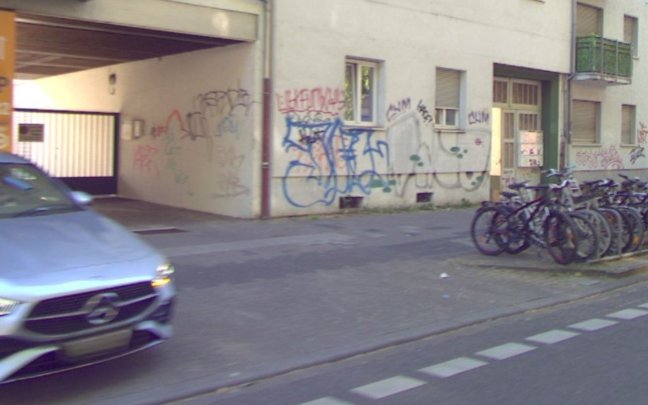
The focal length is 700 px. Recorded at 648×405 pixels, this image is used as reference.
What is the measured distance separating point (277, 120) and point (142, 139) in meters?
4.58

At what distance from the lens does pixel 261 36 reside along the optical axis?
41.2ft

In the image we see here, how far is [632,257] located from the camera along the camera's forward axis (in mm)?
9648

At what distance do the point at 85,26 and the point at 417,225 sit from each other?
6.54 m

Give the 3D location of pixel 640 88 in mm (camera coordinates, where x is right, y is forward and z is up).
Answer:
(10191, 22378, 3539)

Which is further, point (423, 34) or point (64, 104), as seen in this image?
point (64, 104)

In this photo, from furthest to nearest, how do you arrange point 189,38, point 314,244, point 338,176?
point 338,176, point 189,38, point 314,244

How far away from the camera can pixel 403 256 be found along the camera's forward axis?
940cm

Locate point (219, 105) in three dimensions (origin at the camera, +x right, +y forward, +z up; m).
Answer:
(-2.03, 13.43, 1.82)

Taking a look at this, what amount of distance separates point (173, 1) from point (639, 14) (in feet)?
55.3

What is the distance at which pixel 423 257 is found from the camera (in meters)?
9.48

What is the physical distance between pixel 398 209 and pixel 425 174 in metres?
1.35

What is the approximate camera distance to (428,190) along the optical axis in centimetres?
1611

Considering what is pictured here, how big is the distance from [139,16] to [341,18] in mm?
4229

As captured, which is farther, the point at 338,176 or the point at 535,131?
the point at 535,131

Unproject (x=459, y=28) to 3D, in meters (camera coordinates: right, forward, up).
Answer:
(3.15, 16.02, 3.90)

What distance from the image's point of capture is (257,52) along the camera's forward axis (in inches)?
494

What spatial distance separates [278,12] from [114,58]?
546 centimetres

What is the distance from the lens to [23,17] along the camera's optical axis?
1049cm

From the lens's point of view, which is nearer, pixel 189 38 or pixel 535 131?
pixel 189 38

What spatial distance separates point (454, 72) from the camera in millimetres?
16219

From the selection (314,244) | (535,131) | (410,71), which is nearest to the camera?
(314,244)

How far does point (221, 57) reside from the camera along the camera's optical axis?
43.8 ft
